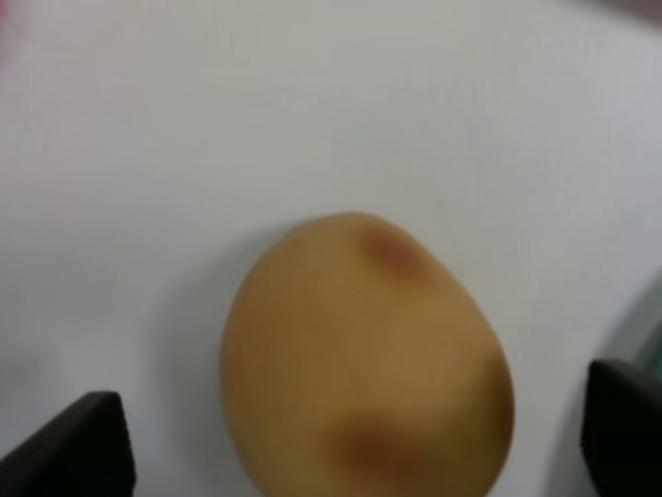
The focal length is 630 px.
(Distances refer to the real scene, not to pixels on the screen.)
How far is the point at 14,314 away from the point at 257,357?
0.326ft

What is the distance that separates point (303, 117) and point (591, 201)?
3.24 inches

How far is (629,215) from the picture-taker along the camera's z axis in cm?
17.3

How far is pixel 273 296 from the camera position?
12.7 centimetres

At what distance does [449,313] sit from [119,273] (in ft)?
0.33

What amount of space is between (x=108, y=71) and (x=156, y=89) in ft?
0.05

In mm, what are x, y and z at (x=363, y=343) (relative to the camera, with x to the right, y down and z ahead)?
(5, 17, 121)

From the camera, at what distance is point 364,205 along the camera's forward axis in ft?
0.58

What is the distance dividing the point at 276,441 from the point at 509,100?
0.11 meters

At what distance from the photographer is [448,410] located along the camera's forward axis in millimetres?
122

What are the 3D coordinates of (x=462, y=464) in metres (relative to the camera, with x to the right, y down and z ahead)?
(0.025, 0.042, 0.124)

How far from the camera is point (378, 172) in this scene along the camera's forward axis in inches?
6.88

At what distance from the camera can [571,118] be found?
171 mm

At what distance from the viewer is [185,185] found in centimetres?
17.8

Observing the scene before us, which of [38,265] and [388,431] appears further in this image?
[38,265]

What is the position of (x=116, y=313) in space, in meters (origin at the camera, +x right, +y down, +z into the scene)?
(-0.064, 0.018, 0.184)

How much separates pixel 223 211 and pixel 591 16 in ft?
0.37

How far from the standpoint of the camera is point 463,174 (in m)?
0.17

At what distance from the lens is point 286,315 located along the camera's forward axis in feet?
0.41

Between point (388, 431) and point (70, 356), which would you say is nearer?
point (388, 431)

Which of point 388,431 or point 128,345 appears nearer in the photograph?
point 388,431
